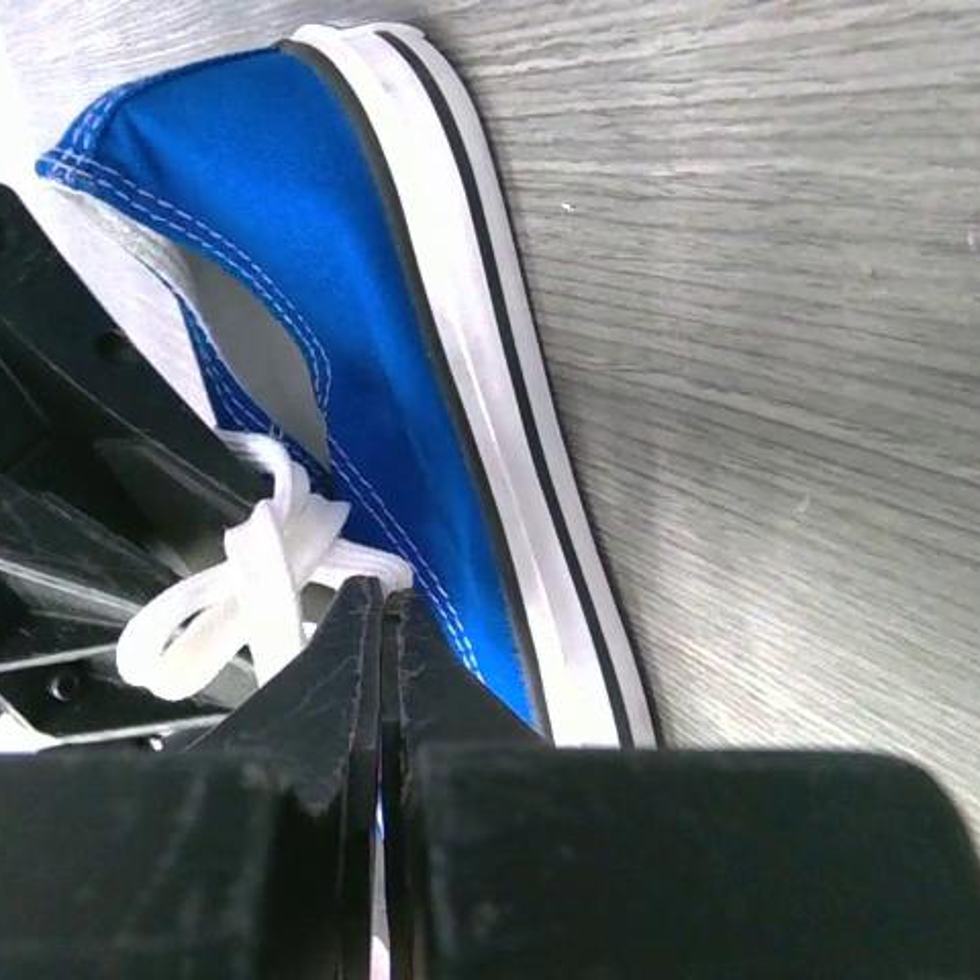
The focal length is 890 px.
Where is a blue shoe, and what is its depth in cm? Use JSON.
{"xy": [292, 154], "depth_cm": 16.0}
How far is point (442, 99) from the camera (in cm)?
16.4
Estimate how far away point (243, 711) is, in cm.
8.8
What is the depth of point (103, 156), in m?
0.165
